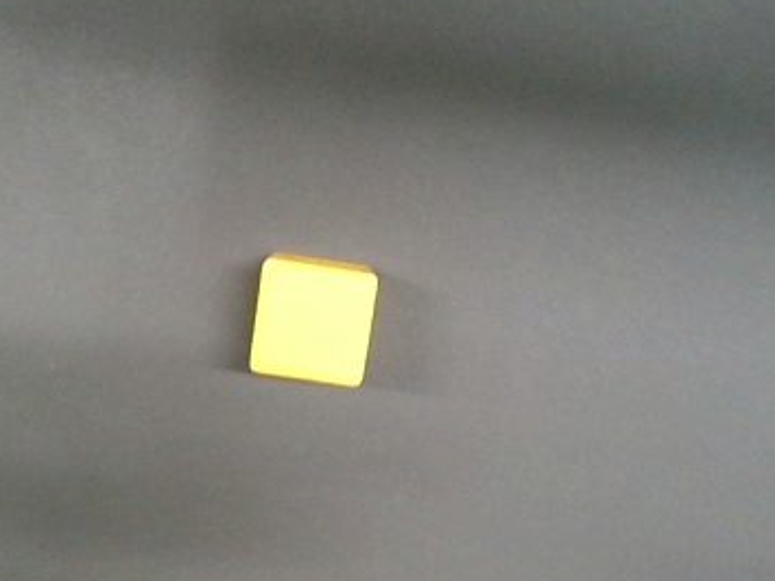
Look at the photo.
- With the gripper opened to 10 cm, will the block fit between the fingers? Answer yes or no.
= Yes.
